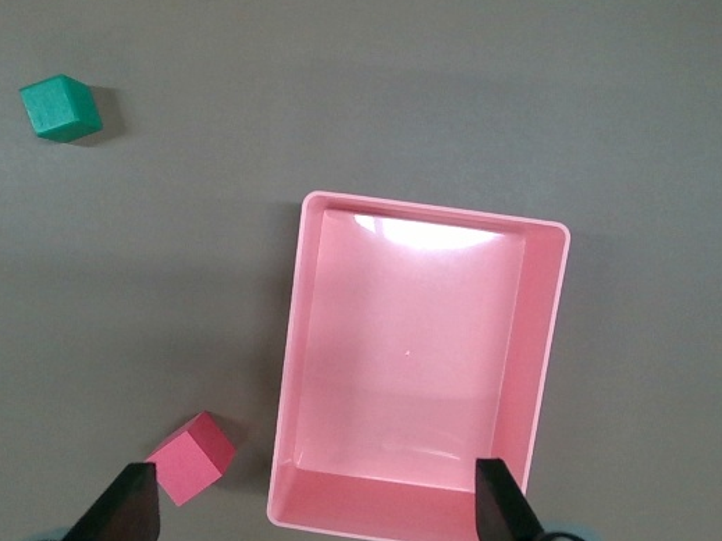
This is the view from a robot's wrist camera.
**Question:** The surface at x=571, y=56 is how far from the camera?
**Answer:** 0.555 m

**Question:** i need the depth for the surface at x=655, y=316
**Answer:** 0.580 m

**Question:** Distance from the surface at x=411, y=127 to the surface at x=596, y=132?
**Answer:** 0.192 m

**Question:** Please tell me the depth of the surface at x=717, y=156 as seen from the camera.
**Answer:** 0.561 m

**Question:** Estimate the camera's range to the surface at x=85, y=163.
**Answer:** 0.577 m

